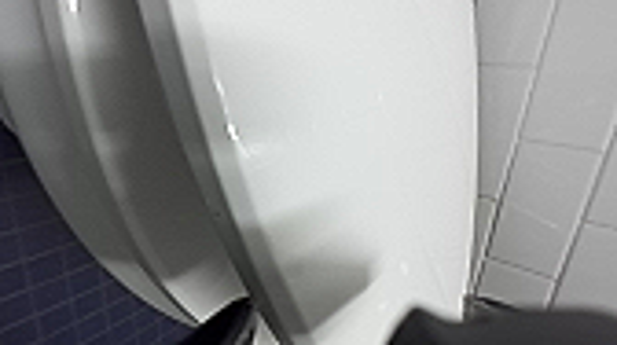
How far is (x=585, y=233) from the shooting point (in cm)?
37.7

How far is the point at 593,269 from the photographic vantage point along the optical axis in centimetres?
37.7

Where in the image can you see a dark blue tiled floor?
(56, 277)

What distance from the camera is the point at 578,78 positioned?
0.36 meters

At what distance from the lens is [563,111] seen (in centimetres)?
37.2

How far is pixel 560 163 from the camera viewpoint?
1.237ft

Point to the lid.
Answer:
[347,166]

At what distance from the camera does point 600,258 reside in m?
0.37
